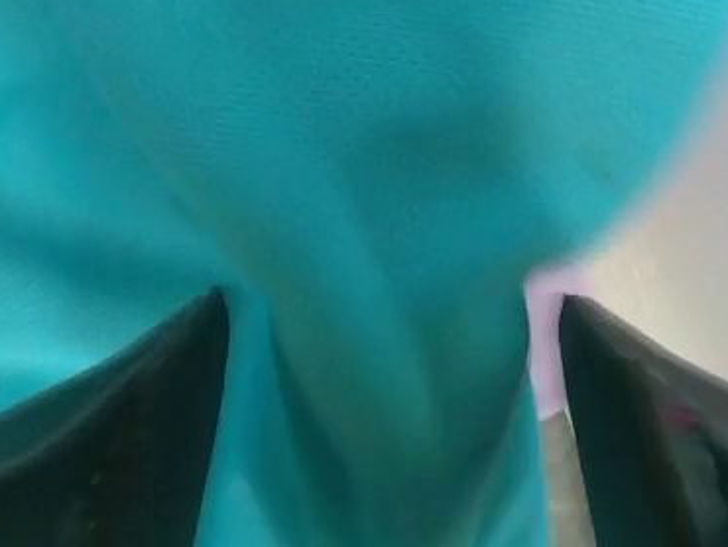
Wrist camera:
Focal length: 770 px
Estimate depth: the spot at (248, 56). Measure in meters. 0.143 m
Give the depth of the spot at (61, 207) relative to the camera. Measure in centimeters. 16.8 cm
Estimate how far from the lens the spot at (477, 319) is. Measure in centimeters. 15.7 cm
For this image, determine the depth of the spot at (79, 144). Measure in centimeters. 16.6 cm
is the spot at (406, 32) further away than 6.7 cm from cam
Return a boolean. True
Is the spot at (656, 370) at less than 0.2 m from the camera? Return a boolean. True
